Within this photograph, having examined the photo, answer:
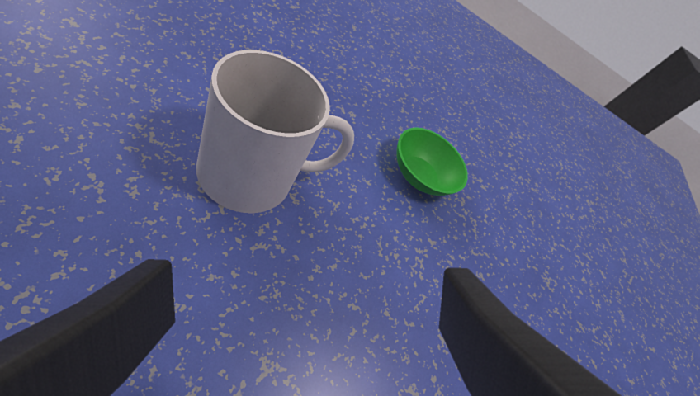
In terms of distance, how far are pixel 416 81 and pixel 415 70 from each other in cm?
2.6

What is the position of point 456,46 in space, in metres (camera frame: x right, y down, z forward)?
(0.189, -0.269, 0.660)

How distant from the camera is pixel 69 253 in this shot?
0.24 metres

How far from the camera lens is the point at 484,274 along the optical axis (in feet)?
1.27

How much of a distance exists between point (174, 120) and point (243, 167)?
114 millimetres

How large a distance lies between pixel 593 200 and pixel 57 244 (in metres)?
0.65

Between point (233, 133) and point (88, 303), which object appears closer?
point (88, 303)

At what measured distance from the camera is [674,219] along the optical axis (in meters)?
0.65

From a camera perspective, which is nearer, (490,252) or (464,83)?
(490,252)

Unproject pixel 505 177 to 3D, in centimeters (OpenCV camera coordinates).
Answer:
(20.9, -2.7, 50.0)

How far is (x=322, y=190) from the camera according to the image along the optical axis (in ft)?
1.17

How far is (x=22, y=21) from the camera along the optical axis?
31.9 centimetres

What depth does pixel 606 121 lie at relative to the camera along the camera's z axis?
0.77 metres

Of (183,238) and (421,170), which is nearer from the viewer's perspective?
(183,238)

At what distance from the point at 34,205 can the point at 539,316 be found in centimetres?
44.6

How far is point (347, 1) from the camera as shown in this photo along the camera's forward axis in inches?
22.90

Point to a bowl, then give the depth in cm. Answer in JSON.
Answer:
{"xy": [430, 162], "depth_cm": 44.1}

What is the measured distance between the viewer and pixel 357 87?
470 millimetres

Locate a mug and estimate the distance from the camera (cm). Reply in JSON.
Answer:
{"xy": [255, 153], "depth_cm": 24.9}
